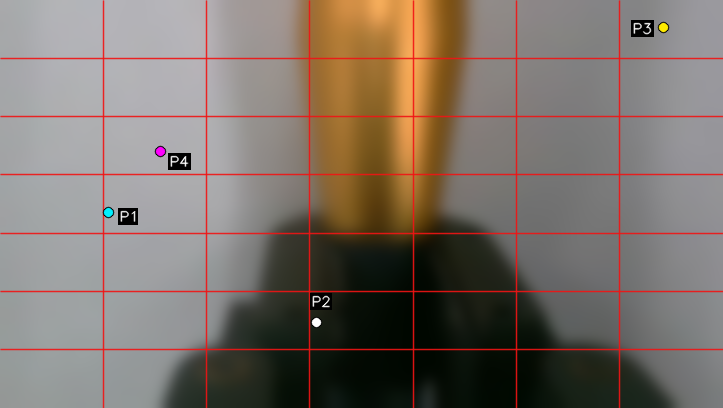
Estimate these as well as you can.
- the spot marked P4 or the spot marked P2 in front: spot marked P2
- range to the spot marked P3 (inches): 4.6
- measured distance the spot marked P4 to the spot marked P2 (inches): 2.0
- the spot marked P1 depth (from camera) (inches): 4.1
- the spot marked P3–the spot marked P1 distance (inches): 4.1
